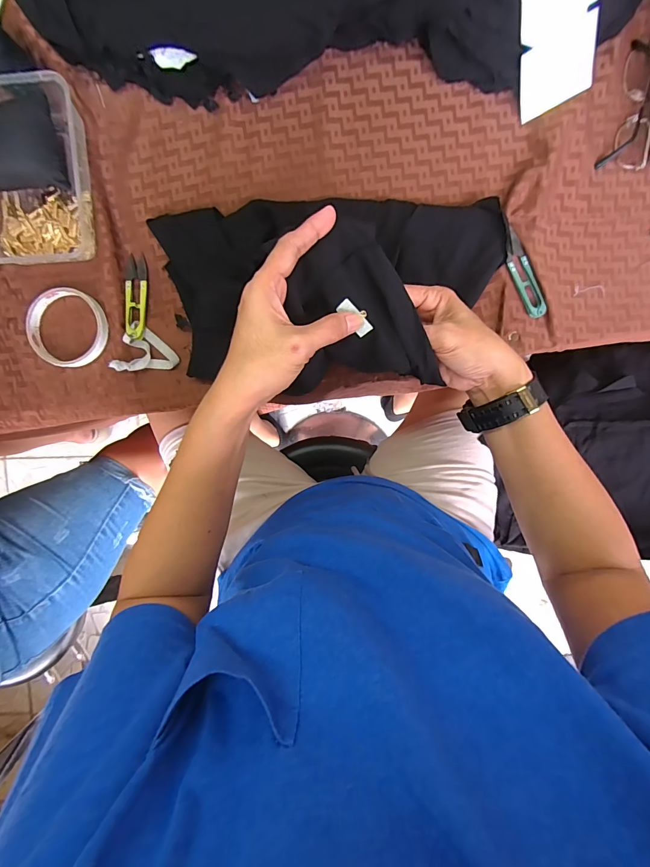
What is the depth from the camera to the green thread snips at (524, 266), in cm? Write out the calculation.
Edges: (508, 225), (546, 313)
True size across the view ≈ 10.9 cm
Size in the image = √((546 - 508)² + (313 - 225)²) = 96 px
Focal length ≈ 360 px
Depth = focal length · true size / size in the image = 360 · 10.9 / 96 = 40.9 cm
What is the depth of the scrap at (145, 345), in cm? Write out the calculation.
Edges: (109, 364), (180, 360)
True size across the view ≈ 8.0 cm
Size in the image = √((180 - 109)² + (364 - 360)²) = 71 px
Depth = focal length · true size / size in the image = 360 · 8.0 / 71 = 40.6 cm
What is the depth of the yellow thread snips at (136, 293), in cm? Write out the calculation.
Edges: (133, 255), (133, 341)
True size across the view ≈ 9.9 cm
Size in the image = 341 - 255 = 86 px
Depth = focal length · true size / size in the image = 360 · 9.9 / 86 = 41.4 cm
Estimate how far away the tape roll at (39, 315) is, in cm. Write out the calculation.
Edges: (25, 328), (109, 328)
True size across the view ≈ 9.3 cm
Size in the image = 109 - 25 = 84 px
Depth = focal length · true size / size in the image = 360 · 9.3 / 84 = 39.9 cm
